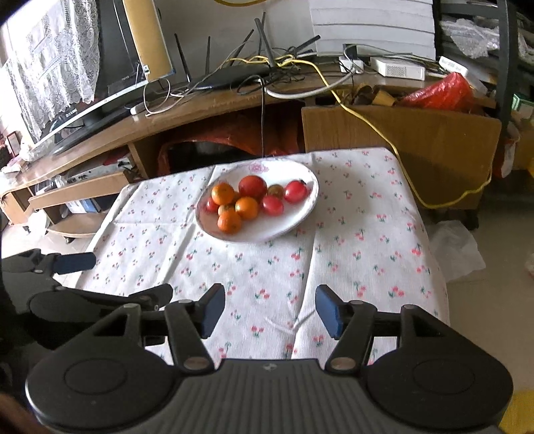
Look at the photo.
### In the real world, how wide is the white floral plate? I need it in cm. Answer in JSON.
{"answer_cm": 17.8}

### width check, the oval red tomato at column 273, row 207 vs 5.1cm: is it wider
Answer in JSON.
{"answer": false}

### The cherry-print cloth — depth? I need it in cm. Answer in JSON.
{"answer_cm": 29.4}

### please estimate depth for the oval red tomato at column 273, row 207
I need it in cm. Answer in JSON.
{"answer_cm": 33.9}

